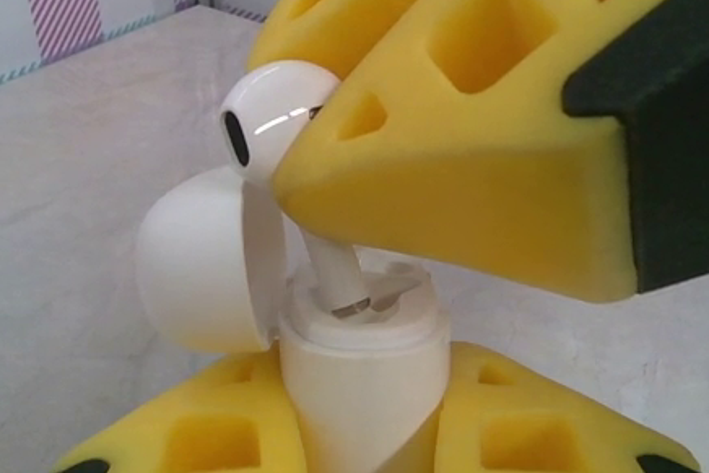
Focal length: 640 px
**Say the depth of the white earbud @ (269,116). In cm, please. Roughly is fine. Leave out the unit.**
7

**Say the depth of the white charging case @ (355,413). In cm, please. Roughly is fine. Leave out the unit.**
7

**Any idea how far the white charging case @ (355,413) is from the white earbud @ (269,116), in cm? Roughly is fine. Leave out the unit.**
3

